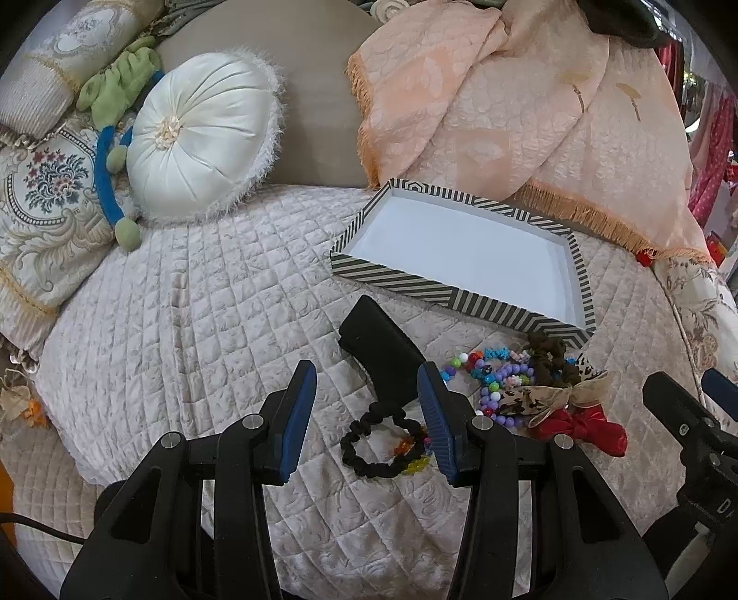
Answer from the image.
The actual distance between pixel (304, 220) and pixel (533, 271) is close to thirty-six centimetres.
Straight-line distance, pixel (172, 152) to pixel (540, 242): sixty-seven centimetres.
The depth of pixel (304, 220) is forty-four centimetres.
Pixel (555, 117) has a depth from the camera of thirty-one centimetres.
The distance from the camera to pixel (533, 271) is thirty-five centimetres.
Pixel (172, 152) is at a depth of thirty-eight centimetres.
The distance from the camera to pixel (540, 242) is forty centimetres.
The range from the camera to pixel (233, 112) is thirty-six centimetres.
